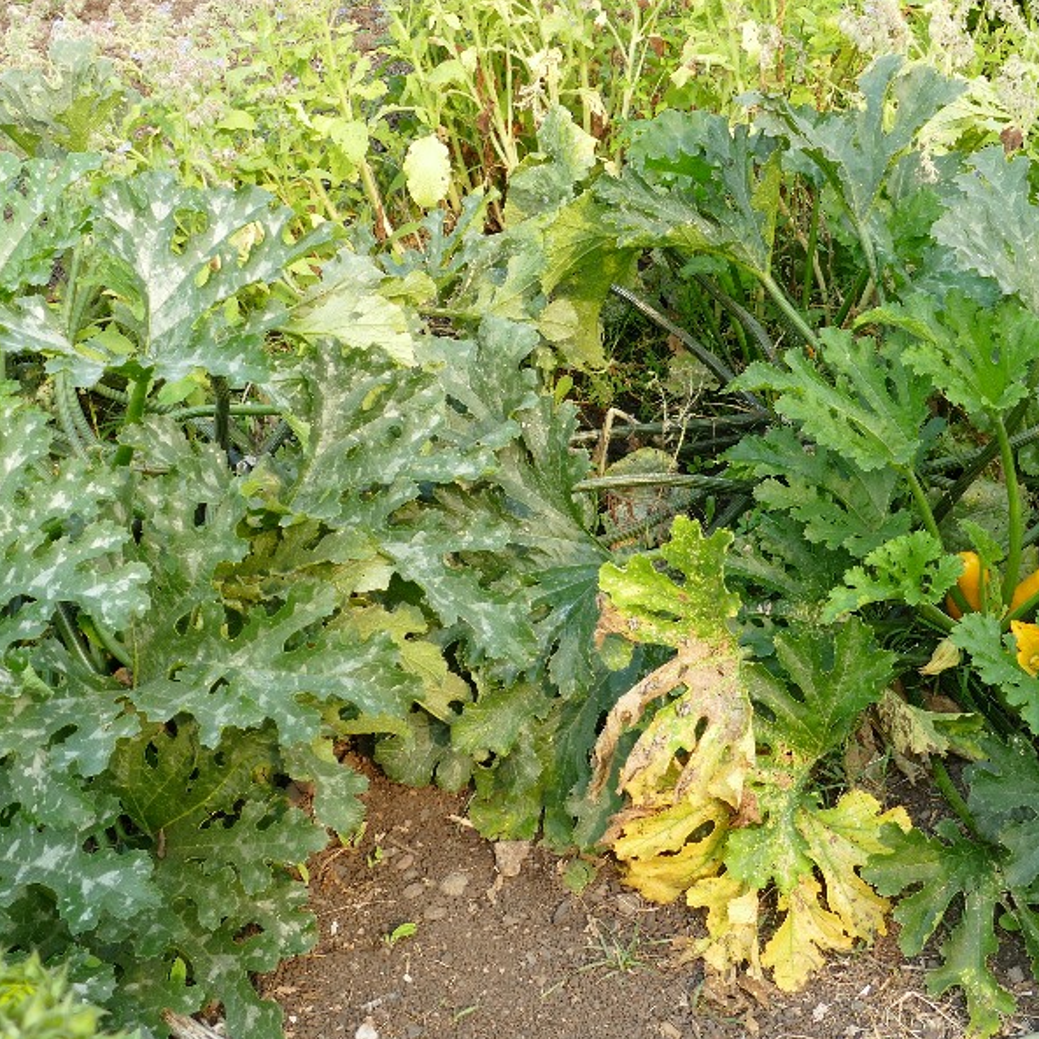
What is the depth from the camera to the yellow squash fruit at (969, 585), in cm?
212.5
